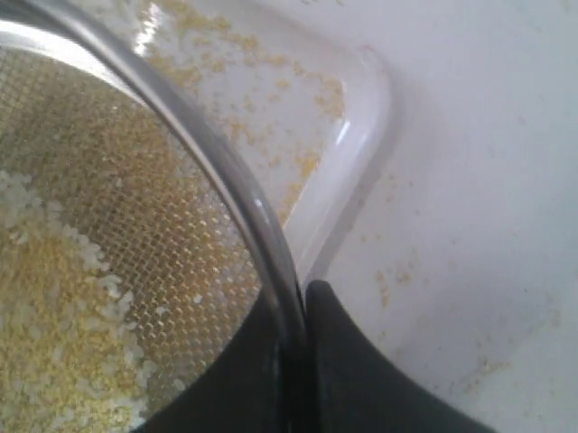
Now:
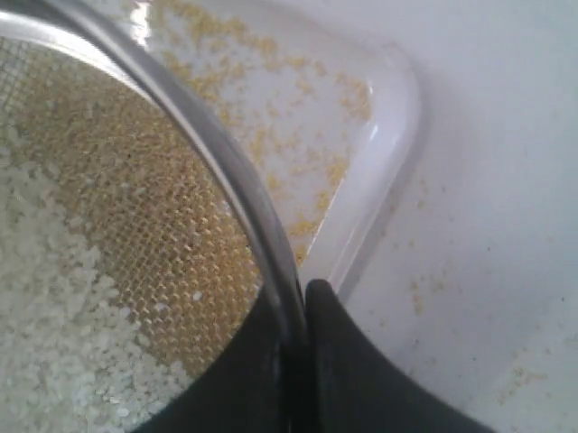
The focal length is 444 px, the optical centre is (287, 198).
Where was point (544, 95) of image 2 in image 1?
[503, 98]
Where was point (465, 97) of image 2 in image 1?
[431, 99]
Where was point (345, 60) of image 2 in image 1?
[320, 59]
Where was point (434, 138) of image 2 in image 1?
[402, 136]
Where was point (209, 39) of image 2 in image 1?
[192, 34]
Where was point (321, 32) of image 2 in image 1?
[299, 32]
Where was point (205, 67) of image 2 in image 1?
[186, 60]
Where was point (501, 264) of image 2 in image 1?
[463, 259]
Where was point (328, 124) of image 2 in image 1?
[303, 119]
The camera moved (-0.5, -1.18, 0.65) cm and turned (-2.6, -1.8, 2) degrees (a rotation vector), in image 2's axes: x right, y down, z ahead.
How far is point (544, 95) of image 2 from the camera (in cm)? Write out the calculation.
Same point in image 1: (503, 98)
Lens distortion: small
Corrected for the turn = (503, 98) rotated by (2.6, 1.8, -2) degrees = (519, 67)
Shift in y = 67 - 95 = -28 px
Pixels from centre = 67 - 198 = -131 px
Depth = (focal length * move down - pixels from centre * move ahead) / shift = (444 * (-1.18) - (-131) * 0.65) / (-28) = (-523.92 - (-85.15)) / (-28) = -438.77 / (-28) = 15.7 cm
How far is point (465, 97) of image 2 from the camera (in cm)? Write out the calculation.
Same point in image 1: (431, 99)
Lens distortion: small
Corrected for the turn = (431, 99) rotated by (2.6, 1.8, -2) degrees = (444, 71)
Shift in y = 71 - 97 = -26 px
Pixels from centre = 71 - 198 = -127 px
Depth = (focal length * move down - pixels from centre * move ahead) / shift = (444 * (-1.18) - (-127) * 0.65) / (-26) = (-523.92 - (-82.55)) / (-26) = -441.37 / (-26) = 17.0 cm
